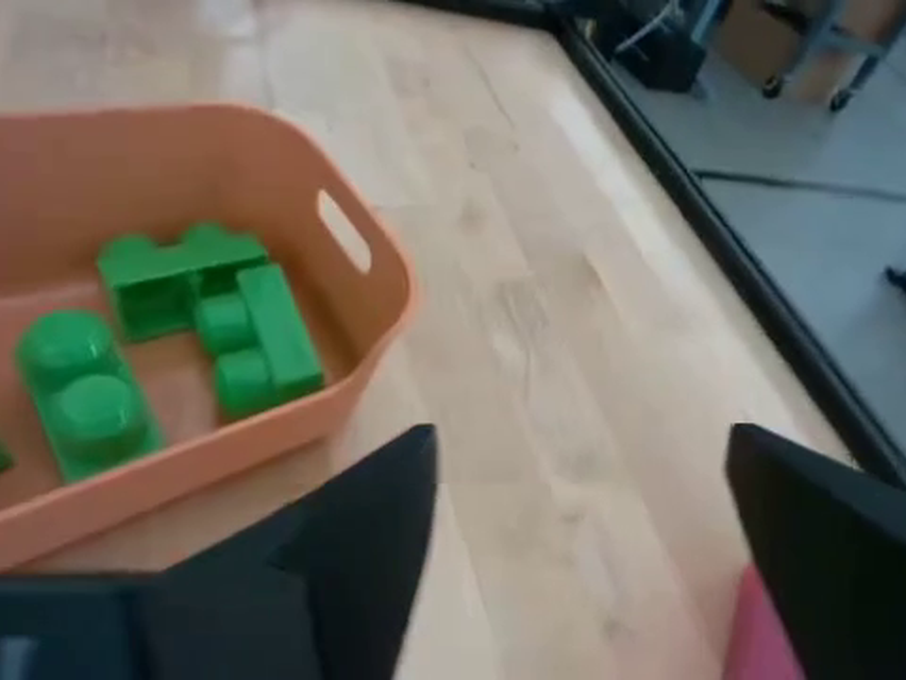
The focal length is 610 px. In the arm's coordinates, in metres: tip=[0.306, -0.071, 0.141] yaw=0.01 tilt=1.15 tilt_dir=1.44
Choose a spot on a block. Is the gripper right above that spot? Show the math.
Block: at (95, 414)
Where the gripper would land: (427, 678)
Error right in the picture ≈ -0.124 m
Error up in the picture ≈ 0.057 m
Picture right, in the arm's axes = (cos(yaw), sin(yaw)) = (cos(0.01), sin(0.01)) = (1.000, 0.010)
Picture up, in the arm's axes = (-sin(yaw), cos(yaw)) = (-0.010, 1.000)
Move = error right × picture right + error up × picture up = -0.124 × (1.000, 0.010) + 0.057 × (-0.010, 1.000) = (-0.125, 0.056) m
Goal = tip + move = (0.306, -0.071) + (-0.125, 0.056) = (0.181, -0.015) m
Distance to move = √((-0.125)² + 0.056²) = 0.137 m
Lined up (within 0.02 m)? 0.137 ≥ 0.02, so no
